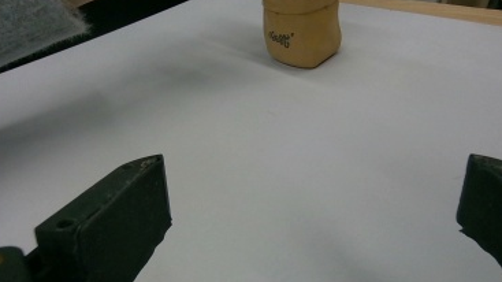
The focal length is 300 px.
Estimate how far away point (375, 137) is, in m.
0.220
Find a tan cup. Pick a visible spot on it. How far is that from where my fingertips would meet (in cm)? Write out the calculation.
Where the fingertips would meet: at (308, 162), depth ≈ 11.2 cm
Tan cup: at (302, 36), depth ≈ 28.9 cm
Ahead = object depth - fingertip depth = 28.9 - 11.2 = 17.7 cm
Right of the fingertips ≈ 0.8 cm
Down from the fingertips ≈ -11.2 cm
Distance = √(ahead² + right² + down²) = √(17.7² + 0.8² + (-11.2)²) = 21.0 cm
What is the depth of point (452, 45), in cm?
30.1
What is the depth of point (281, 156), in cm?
22.2
